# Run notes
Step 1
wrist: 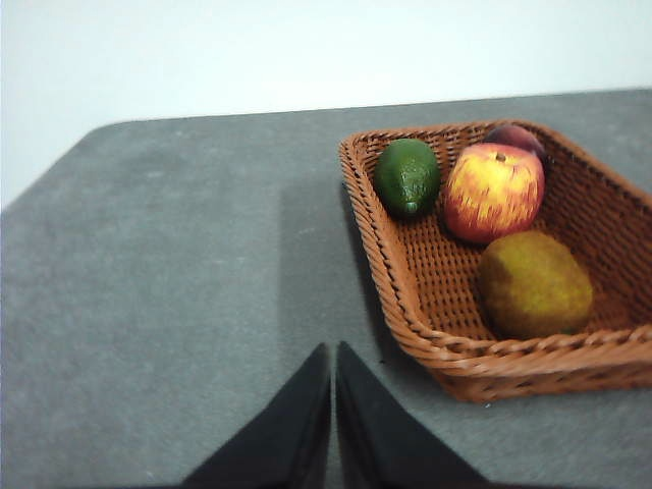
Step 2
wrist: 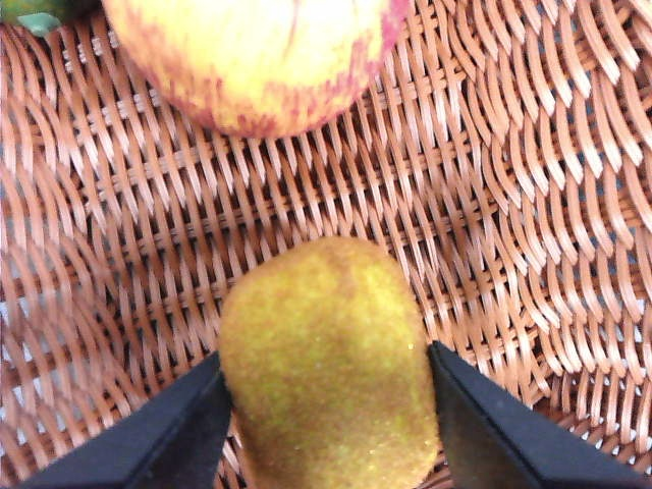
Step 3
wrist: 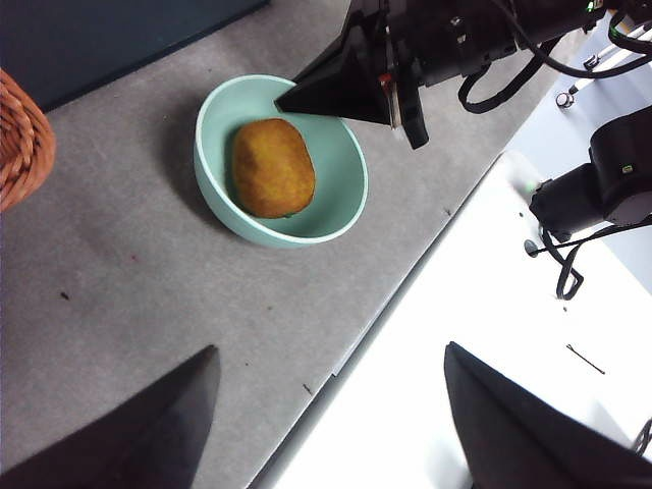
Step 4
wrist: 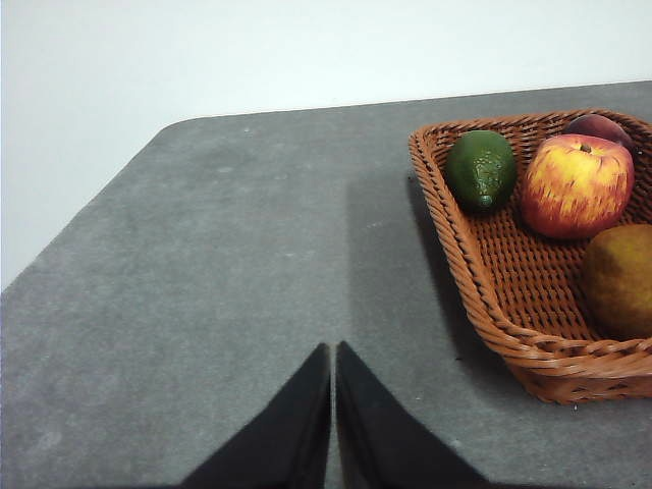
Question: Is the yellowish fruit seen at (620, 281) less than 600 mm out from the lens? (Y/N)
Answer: Y

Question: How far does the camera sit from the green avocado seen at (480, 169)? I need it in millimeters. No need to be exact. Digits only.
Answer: 354

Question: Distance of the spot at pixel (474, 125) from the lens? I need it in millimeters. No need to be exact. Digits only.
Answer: 410

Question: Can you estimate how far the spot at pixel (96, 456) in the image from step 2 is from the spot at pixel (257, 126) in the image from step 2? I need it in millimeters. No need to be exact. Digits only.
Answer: 76

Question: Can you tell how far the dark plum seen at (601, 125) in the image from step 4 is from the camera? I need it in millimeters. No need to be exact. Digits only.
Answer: 360

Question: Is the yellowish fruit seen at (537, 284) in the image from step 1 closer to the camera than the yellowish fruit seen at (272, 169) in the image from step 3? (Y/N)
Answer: Y

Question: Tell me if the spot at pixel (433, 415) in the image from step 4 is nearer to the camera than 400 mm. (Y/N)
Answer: Y

